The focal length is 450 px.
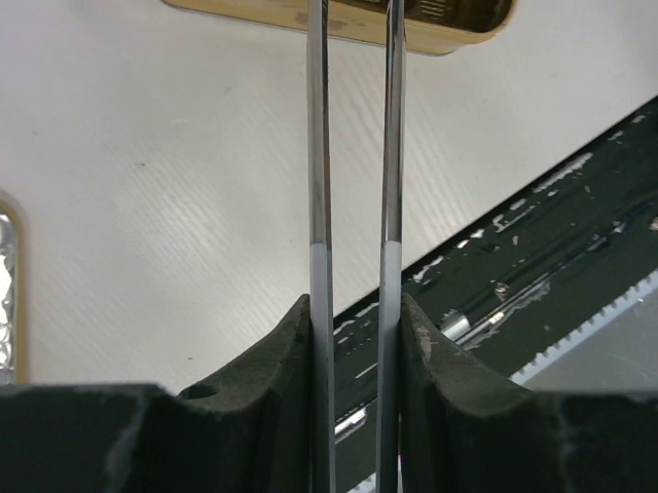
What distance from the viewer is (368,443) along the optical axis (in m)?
0.319

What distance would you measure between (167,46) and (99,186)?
3.34 inches

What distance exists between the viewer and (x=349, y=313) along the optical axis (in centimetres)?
29.6

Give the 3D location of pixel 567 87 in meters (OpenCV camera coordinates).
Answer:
(0.155, -0.103, 0.277)

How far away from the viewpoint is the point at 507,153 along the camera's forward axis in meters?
0.282

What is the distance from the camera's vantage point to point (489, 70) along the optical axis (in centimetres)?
26.7

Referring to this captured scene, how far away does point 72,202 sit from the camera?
0.839 ft

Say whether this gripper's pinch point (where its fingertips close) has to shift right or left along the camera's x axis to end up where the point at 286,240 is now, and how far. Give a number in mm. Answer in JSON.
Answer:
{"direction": "left", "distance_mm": 35}

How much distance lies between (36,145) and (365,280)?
200mm

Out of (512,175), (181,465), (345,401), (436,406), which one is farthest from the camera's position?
(345,401)

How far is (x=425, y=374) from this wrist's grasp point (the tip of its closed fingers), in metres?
0.068

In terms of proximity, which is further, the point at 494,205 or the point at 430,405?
the point at 494,205

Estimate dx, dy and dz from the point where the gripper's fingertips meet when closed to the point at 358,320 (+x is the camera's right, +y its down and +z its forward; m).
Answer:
(0.011, 0.031, 0.149)

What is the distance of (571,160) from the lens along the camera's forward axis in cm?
29.1

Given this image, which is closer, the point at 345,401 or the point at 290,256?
the point at 290,256

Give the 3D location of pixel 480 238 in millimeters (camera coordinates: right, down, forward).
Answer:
(103, -5, 295)

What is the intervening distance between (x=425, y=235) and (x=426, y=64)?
0.347 feet

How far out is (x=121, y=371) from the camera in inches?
11.19

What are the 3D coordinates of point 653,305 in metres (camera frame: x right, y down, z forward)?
(0.254, 0.046, 0.327)

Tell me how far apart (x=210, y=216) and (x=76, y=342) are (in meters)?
0.111

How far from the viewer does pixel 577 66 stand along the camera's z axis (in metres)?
0.274

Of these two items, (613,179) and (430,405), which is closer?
(430,405)

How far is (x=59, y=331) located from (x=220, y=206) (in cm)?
12.0

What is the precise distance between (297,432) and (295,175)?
0.200 metres

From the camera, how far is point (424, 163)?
277 mm

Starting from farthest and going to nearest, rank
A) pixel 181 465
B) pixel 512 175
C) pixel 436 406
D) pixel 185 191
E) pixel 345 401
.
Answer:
pixel 345 401 > pixel 512 175 > pixel 185 191 > pixel 436 406 > pixel 181 465

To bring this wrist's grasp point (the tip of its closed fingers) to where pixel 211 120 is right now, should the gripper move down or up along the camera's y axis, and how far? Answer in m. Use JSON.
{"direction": "up", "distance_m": 0.090}
